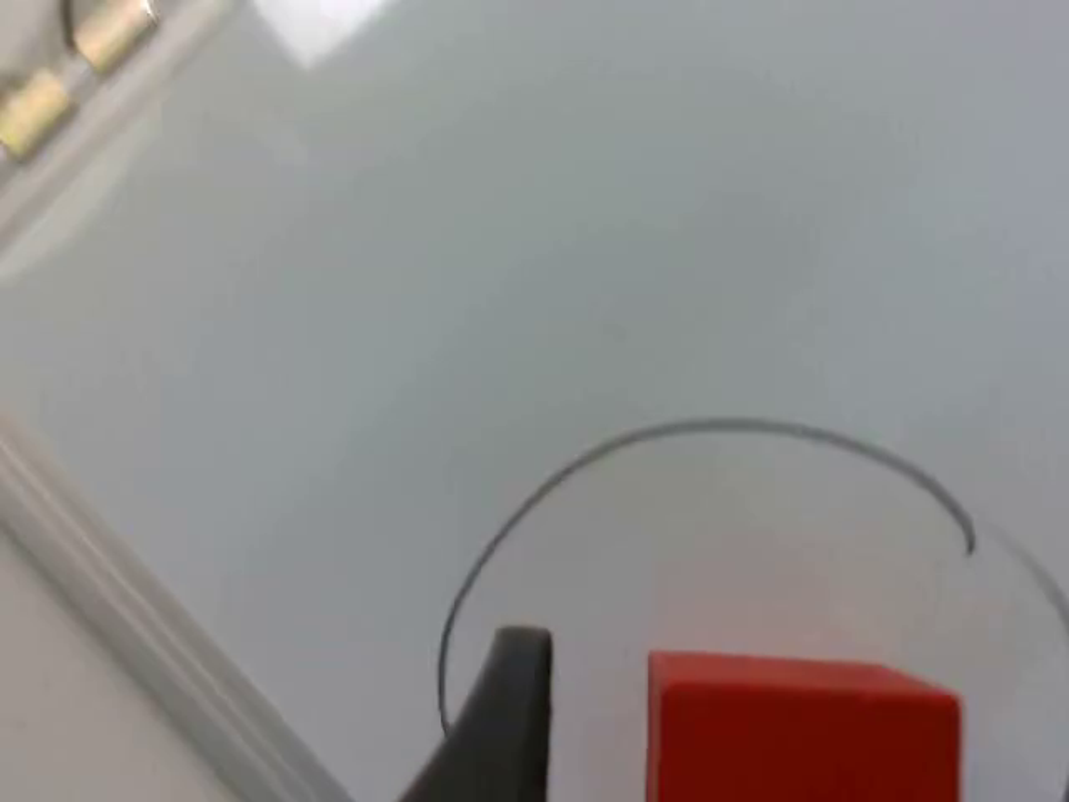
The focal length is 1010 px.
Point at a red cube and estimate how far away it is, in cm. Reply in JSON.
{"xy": [744, 727], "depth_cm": 12.4}
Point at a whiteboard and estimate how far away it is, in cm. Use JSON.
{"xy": [361, 288], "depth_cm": 23.8}
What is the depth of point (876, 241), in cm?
23.0
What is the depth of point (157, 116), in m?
0.246
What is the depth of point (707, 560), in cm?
22.5
